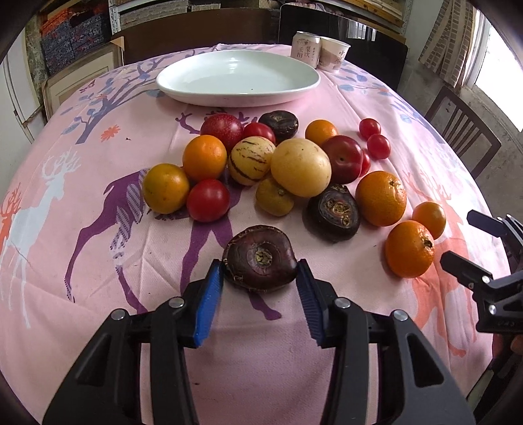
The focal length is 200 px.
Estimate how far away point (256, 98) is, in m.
0.20
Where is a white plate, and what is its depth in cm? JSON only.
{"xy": [227, 78], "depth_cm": 27.7}
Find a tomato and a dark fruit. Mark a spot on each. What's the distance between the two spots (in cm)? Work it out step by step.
Tomato: at (208, 204), depth ≈ 13.3 cm
Dark fruit: at (258, 259), depth ≈ 11.2 cm
Gap across the image ≈ 4.7 cm
Depth gap = 13.3 - 11.2 = 2.1 cm
Total distance = sqrt(gap across the image^2 + depth gap^2) = sqrt(4.7^2 + 2.1^2) = 5.1 cm
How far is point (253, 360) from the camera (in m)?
0.10
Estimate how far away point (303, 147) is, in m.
0.12
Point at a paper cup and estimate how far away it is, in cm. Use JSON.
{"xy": [333, 52], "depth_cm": 31.5}
